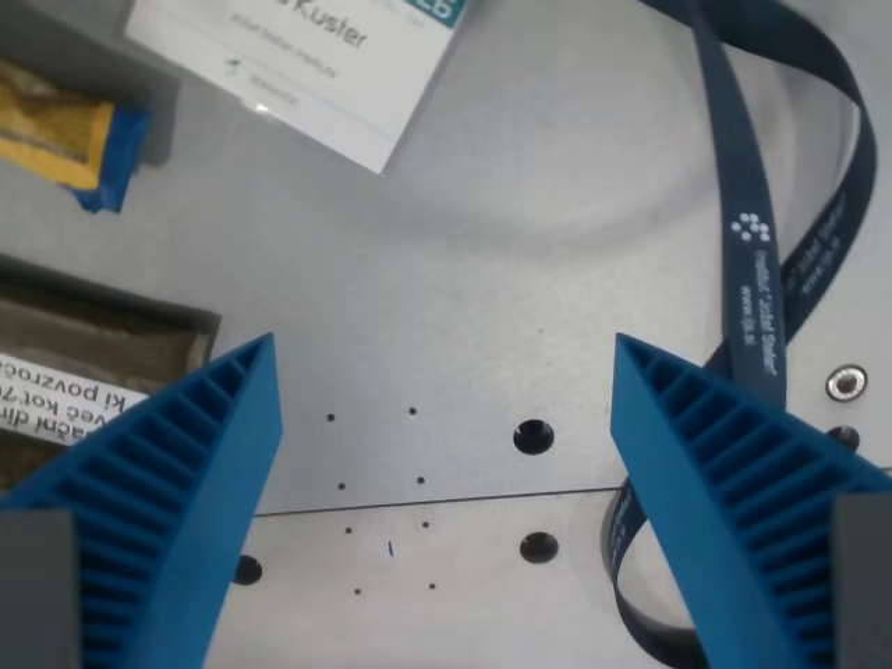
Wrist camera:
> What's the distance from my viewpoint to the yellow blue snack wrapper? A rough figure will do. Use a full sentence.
The camera depth at the yellow blue snack wrapper is 289 mm.
